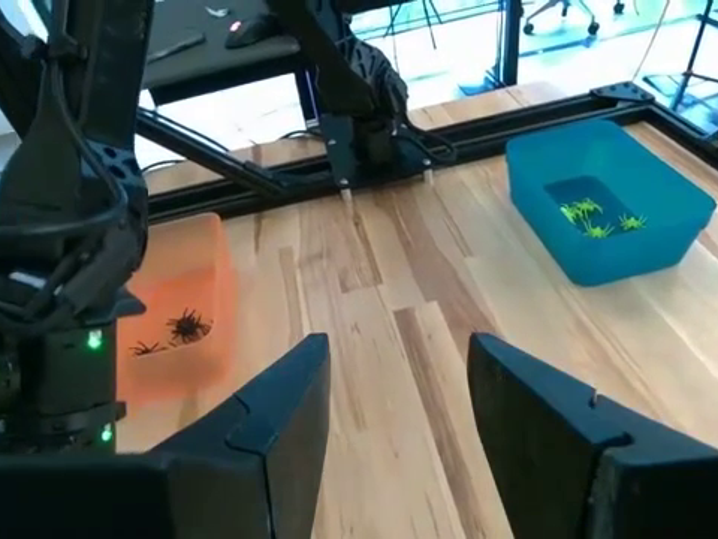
range to the surface at x=165, y=83 = 91.5 cm
closer to camera (the surface at x=290, y=295 vs the surface at x=628, y=33) = The surface at x=290, y=295
the surface at x=655, y=29 or the surface at x=397, y=198 farther away = The surface at x=655, y=29
the surface at x=171, y=334 observed depth = 48.5 cm
the surface at x=376, y=210 z-depth = 59.3 cm
the surface at x=165, y=83 → the surface at x=397, y=198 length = 58.2 cm
dist the surface at x=628, y=33 to the surface at x=376, y=210 = 339.2 cm
